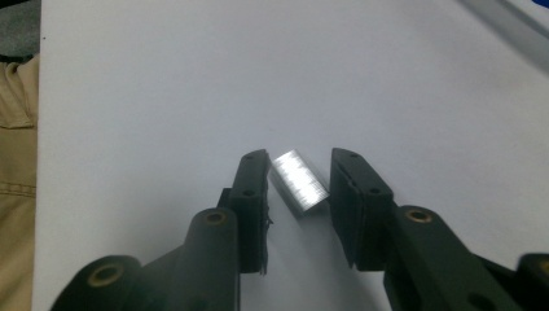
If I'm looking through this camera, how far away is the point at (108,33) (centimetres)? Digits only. 17.4
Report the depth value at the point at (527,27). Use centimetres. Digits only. 15.6
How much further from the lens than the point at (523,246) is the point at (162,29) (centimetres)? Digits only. 7.1
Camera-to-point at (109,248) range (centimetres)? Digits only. 11.1
